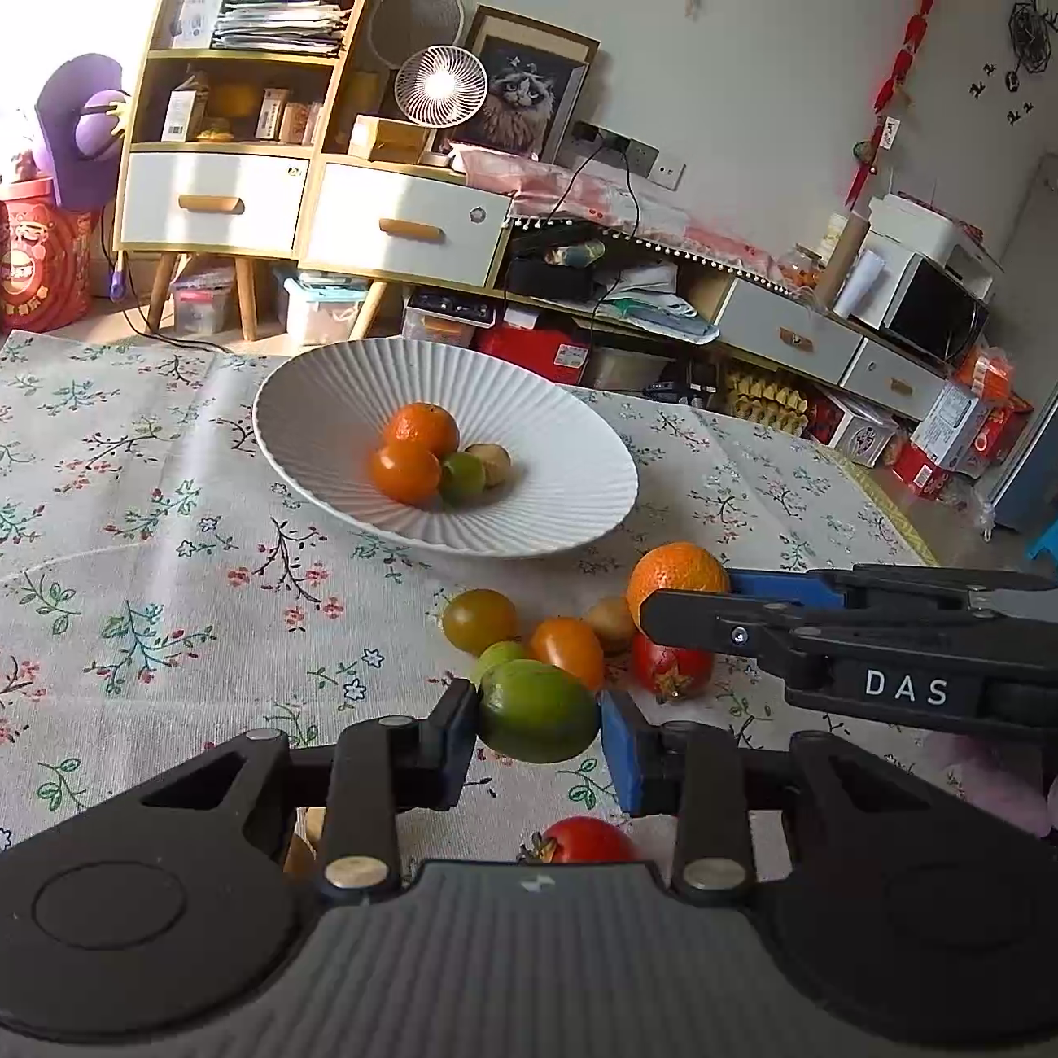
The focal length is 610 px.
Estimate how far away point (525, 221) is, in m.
1.04
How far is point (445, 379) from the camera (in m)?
0.38
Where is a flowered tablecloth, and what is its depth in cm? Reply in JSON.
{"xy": [107, 587], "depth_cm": 21.3}
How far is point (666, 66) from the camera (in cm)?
106.7
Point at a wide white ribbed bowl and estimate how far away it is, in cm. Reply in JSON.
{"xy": [327, 407], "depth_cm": 31.7}
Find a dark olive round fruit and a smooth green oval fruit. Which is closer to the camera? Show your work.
Dark olive round fruit: pixel (481, 620), depth ≈ 24.8 cm
Smooth green oval fruit: pixel (538, 710), depth ≈ 13.8 cm
Compare the depths: 13.8 < 24.8
Closer: smooth green oval fruit
